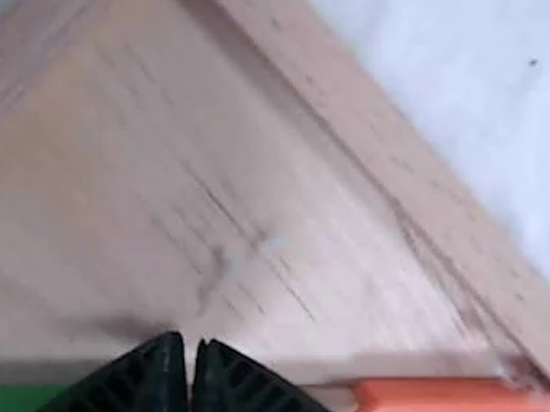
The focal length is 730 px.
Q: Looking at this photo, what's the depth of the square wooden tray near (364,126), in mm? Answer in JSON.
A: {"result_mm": 112}
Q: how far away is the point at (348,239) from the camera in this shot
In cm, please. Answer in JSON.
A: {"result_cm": 12.0}
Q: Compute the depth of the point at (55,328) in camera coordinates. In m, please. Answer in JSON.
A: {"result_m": 0.114}
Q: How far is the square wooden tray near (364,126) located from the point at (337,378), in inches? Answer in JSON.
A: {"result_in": 1.7}
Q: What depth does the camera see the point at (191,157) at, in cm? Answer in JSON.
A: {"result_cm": 11.2}
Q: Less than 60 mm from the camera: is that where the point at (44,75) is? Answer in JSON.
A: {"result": false}
